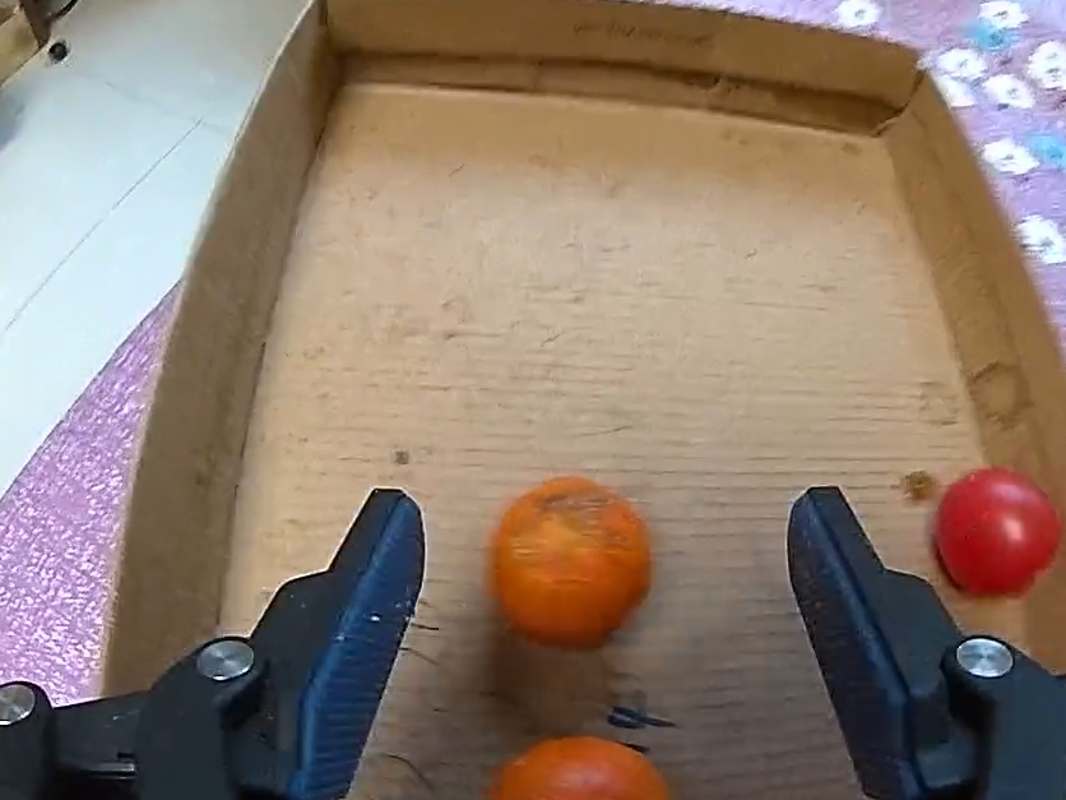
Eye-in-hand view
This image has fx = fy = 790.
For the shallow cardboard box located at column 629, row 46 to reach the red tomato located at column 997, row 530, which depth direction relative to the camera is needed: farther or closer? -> closer
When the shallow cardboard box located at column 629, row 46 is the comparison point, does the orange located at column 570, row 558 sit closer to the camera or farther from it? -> closer
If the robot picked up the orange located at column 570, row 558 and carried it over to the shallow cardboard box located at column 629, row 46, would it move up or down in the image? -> up
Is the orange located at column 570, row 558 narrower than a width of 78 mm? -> yes
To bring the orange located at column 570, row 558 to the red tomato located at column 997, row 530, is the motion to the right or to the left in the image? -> right
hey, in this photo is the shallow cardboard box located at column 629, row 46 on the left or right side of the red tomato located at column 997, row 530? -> left
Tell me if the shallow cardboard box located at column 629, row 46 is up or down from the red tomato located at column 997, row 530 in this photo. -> up
